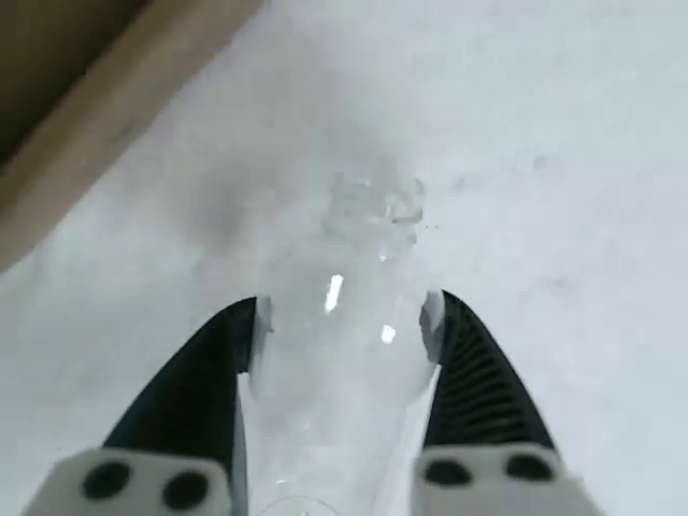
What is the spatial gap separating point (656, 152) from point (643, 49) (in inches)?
1.38

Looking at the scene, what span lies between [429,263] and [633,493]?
0.457ft

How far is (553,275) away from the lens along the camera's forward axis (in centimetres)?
17.7

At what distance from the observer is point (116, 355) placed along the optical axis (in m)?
0.167

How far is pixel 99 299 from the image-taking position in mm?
161

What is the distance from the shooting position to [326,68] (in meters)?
0.152

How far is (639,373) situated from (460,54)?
0.140 m

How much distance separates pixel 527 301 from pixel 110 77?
0.485ft

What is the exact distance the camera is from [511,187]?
0.168 m

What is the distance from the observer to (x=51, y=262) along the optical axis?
156 millimetres

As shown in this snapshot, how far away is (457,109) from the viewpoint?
0.159 meters

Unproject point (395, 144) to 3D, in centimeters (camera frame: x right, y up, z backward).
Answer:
(1.3, 3.8, -16.0)

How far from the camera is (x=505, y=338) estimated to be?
0.182 m

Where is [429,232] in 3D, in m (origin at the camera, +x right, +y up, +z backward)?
(0.026, 0.009, -0.168)

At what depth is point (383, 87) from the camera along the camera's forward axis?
15.5 centimetres

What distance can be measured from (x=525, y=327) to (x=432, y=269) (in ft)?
0.141

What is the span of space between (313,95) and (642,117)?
0.113 m

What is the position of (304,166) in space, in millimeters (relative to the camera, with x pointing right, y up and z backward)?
(-17, 30, -158)
